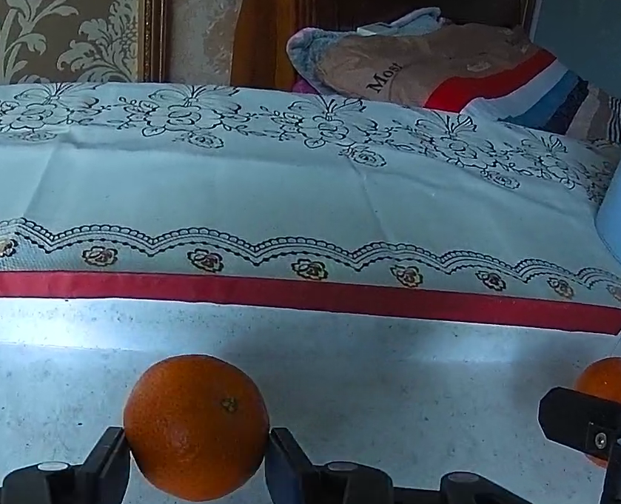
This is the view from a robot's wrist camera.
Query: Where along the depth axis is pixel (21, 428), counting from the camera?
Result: 0.166 meters
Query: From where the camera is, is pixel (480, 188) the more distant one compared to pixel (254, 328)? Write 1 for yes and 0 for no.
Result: 1
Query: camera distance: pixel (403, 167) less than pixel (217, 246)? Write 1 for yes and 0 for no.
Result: 0
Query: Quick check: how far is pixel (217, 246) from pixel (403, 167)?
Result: 0.181 meters
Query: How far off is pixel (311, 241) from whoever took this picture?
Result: 0.305 meters
